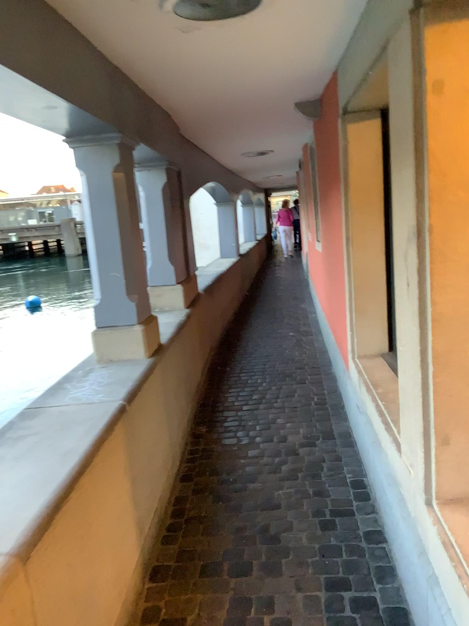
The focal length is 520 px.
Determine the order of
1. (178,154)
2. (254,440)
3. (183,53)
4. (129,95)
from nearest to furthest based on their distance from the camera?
(183,53)
(129,95)
(254,440)
(178,154)

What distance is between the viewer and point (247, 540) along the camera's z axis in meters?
2.25

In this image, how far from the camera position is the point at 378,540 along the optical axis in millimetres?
2143

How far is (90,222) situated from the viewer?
2.62m

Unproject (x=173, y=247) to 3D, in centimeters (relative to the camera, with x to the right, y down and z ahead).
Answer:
(-47, -46, 405)

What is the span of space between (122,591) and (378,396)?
4.69 ft

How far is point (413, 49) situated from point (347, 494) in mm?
1935

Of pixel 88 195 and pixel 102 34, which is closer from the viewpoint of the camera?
pixel 102 34

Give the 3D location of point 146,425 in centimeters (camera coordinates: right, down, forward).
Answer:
(-39, 53, 232)

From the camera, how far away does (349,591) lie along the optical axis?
1889mm

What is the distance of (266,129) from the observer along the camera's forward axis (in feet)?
14.7

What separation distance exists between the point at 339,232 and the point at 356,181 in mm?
316

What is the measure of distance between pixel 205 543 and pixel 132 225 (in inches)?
60.3

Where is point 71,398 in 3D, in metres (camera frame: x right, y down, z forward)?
(-0.66, 0.37, 2.12)

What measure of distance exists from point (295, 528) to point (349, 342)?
1.35 meters

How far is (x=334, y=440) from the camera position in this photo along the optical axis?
3078mm

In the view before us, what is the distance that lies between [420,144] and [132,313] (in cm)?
172

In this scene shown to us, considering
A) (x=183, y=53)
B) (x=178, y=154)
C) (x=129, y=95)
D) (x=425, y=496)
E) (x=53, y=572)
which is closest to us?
(x=53, y=572)

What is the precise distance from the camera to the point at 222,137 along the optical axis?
4742 millimetres

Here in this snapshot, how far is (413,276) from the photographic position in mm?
1478

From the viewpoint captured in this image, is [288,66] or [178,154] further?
[178,154]

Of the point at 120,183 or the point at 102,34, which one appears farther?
the point at 120,183

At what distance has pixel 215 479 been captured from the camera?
9.10 feet
